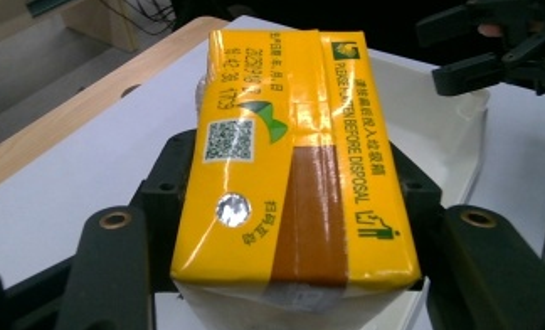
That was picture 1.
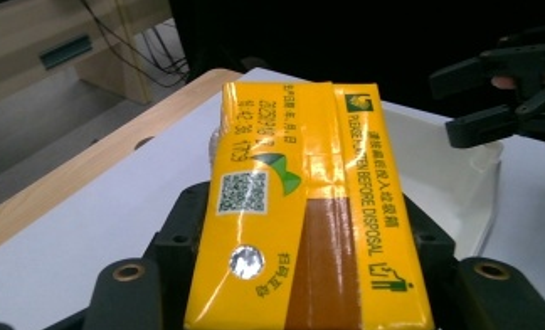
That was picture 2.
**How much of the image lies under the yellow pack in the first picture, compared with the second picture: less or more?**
More

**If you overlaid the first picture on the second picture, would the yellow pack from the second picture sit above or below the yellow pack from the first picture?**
Below

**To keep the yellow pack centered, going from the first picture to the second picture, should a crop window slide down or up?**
Down

